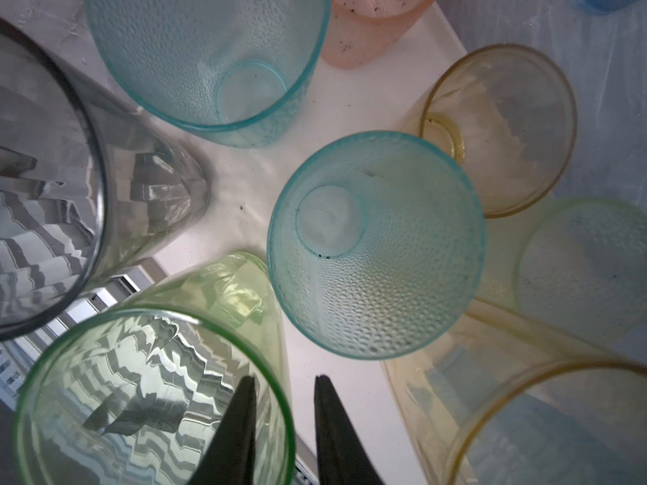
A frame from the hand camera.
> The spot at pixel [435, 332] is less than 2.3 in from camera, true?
no
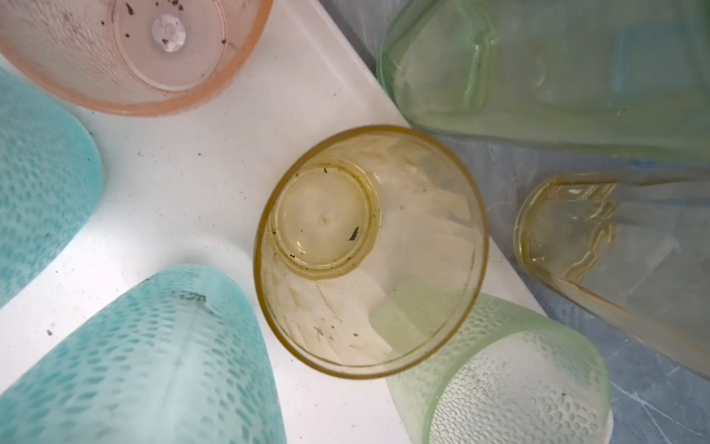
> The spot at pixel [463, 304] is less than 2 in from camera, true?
no
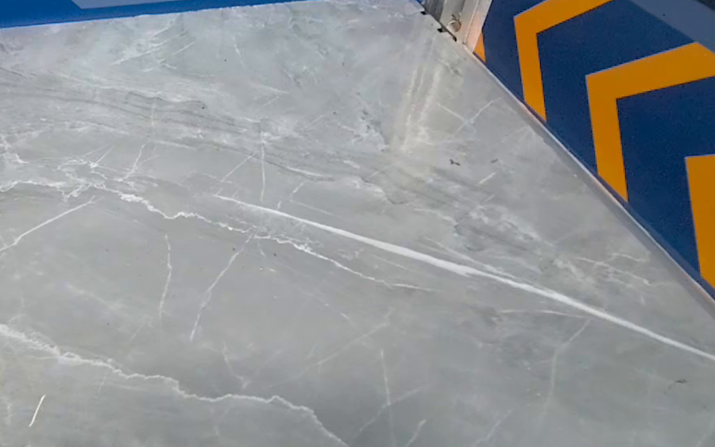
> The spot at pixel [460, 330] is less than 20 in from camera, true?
yes
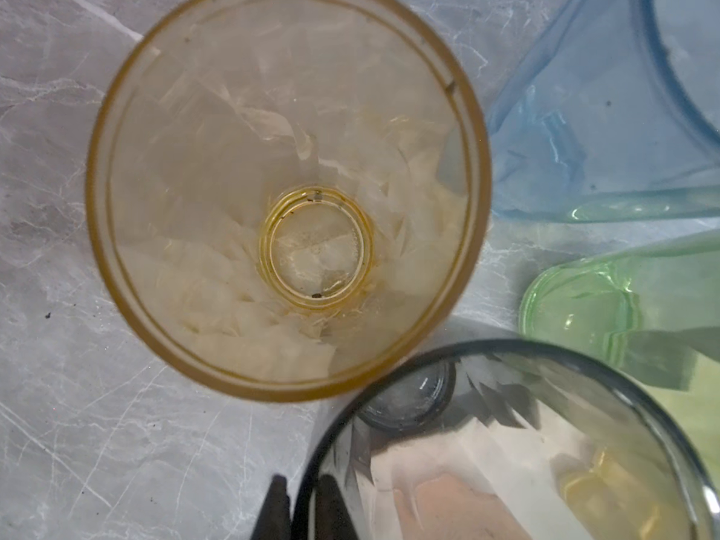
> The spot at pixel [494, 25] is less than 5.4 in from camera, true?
no
